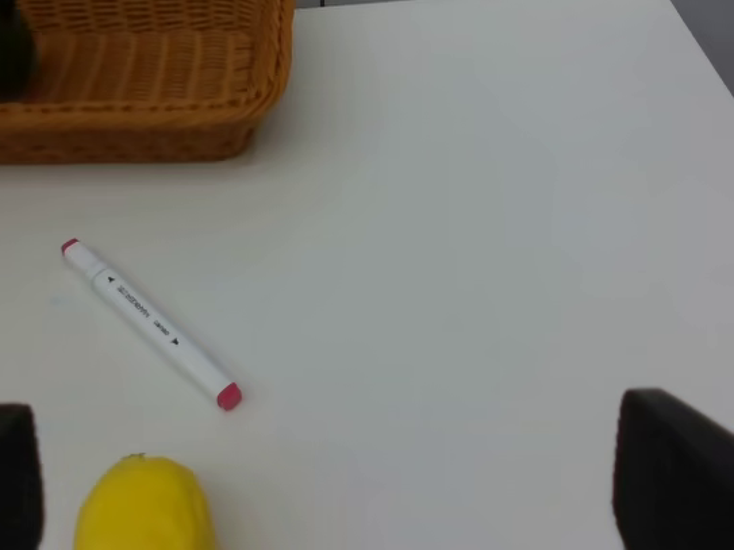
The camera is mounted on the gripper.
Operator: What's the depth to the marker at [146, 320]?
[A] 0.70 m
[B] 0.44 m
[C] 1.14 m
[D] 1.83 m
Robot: B
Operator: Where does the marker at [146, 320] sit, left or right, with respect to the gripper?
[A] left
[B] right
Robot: A
